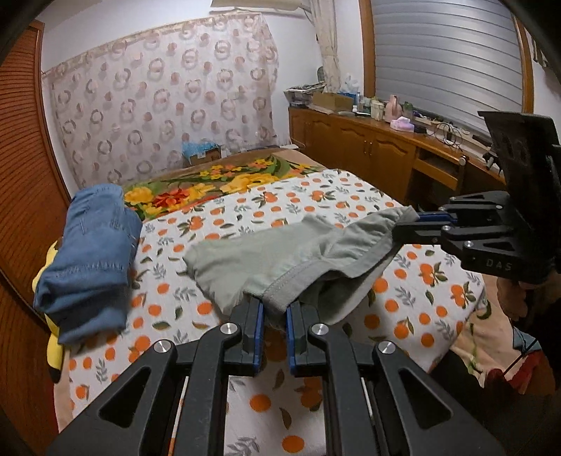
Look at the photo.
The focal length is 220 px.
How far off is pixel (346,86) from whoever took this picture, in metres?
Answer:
1.676 m
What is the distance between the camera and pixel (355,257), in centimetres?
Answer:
14.4 cm
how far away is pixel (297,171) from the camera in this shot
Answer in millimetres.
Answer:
1253 mm
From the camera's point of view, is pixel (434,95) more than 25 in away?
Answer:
yes
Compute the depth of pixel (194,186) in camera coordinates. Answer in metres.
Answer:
1.150 m
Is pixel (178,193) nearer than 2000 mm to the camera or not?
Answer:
yes
